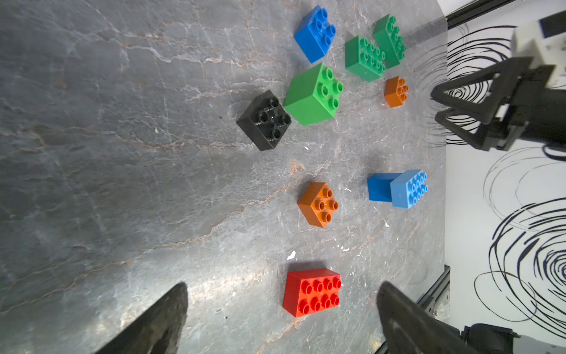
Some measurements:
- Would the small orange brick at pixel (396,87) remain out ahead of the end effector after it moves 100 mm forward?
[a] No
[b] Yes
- b
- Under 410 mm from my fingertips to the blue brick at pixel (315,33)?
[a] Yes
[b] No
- a
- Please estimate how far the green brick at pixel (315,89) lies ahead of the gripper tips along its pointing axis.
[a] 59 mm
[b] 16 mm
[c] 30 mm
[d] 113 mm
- d
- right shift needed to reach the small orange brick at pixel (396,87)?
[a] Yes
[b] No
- a
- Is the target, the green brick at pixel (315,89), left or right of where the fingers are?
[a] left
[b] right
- b
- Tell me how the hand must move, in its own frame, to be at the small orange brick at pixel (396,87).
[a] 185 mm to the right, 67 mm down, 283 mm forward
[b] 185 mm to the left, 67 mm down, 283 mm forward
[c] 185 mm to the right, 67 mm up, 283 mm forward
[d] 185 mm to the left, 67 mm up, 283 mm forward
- c
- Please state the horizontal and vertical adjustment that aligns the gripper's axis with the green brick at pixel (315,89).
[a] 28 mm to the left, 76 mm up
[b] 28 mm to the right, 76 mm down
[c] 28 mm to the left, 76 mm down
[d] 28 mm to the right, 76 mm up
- d
